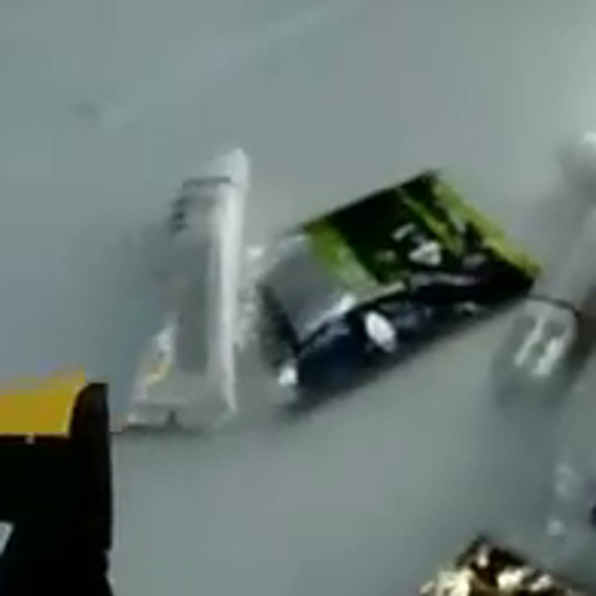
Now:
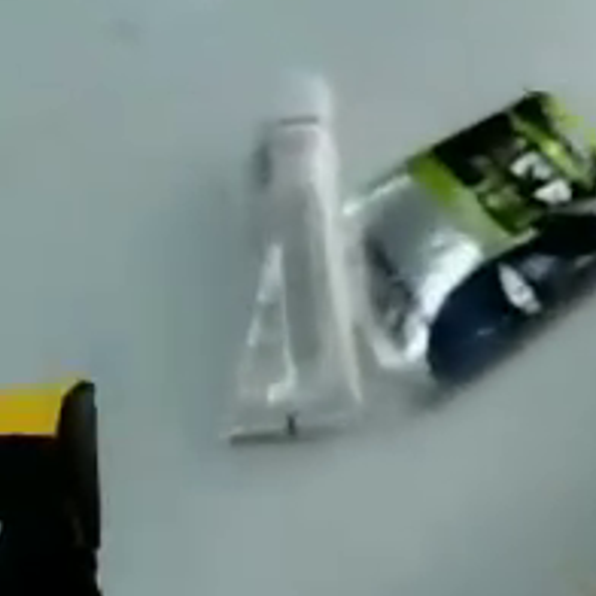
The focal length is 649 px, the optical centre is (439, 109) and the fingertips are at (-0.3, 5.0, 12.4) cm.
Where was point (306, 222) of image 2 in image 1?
[208, 262]
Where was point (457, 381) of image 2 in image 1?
[320, 400]
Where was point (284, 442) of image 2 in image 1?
[165, 434]
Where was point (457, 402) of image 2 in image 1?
[318, 418]
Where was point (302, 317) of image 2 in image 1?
[194, 336]
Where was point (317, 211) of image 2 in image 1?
[219, 254]
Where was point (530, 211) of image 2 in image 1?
[402, 268]
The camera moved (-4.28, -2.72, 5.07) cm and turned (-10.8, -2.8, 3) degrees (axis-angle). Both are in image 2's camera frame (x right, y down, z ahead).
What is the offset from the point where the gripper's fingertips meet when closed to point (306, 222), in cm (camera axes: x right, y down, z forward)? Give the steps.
Same point in image 1: (208, 262)
Lens distortion: too large to triangulate
Depth ≈ 28.1 cm
Right of the camera ≈ -5.9 cm
Down from the camera ≈ 5.0 cm
Offset = (right, down, depth) - fingertips = (-5.9, 5.0, 28.1) - (-0.3, 5.0, 12.4) = (-5.6, 0.0, 15.7) cm
Would the fingertips close on that exact spot? no
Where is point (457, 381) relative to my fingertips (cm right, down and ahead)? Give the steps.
Same point in image 1: (320, 400)
Lens distortion: too large to triangulate
Depth ≈ 24.4 cm
Right of the camera ≈ 0.7 cm
Down from the camera ≈ 10.9 cm
Offset = (right, down, depth) - fingertips = (0.7, 10.9, 24.4) - (-0.3, 5.0, 12.4) = (1.0, 5.9, 12.0) cm
Would the fingertips close on that exact spot? no
